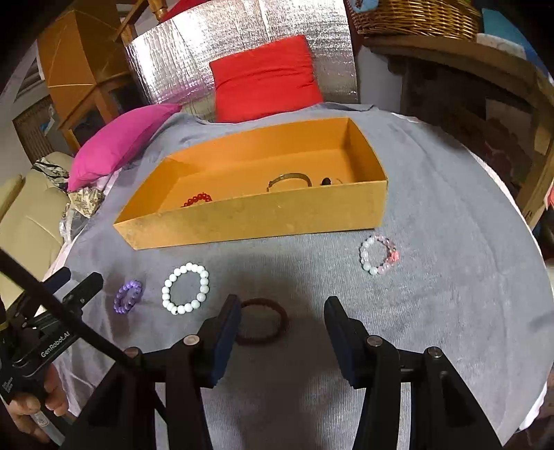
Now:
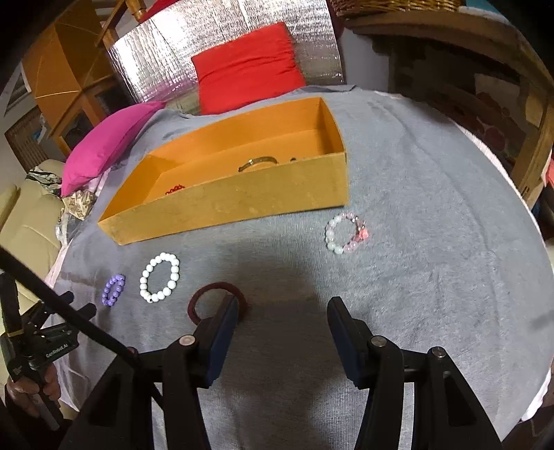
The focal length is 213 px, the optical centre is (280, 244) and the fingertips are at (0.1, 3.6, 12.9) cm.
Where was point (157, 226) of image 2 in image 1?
[180, 234]
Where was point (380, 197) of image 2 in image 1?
[406, 221]
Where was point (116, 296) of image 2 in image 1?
[132, 303]
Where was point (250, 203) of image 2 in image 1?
[287, 220]
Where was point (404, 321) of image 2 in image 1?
[431, 335]
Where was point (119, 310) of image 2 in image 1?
[136, 320]
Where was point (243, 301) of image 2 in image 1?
[284, 318]
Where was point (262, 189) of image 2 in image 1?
[301, 207]
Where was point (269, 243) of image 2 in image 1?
[308, 261]
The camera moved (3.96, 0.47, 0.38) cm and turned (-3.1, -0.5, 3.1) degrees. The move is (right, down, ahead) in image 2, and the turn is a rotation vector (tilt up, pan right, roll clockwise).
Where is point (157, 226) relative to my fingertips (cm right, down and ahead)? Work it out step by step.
Same point in image 1: (180, 234)
Lens distortion: too large to triangulate
Estimated depth ≈ 24.7 cm
Right of the camera ≈ -16.3 cm
Down from the camera ≈ -2.3 cm
Offset = (right, down, depth) - fingertips = (-16.3, -2.3, 24.7) - (0.1, 3.6, 12.9) = (-16.4, -5.9, 11.8) cm
Would closing now pinch that exact spot? no
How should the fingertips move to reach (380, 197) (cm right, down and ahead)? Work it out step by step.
Same point in image 1: (406, 221)
Lens distortion: too large to triangulate
Estimated depth ≈ 21.0 cm
Right of the camera ≈ 10.8 cm
Down from the camera ≈ -5.1 cm
Offset = (right, down, depth) - fingertips = (10.8, -5.1, 21.0) - (0.1, 3.6, 12.9) = (10.7, -8.7, 8.1) cm
Would closing now pinch that exact spot? no
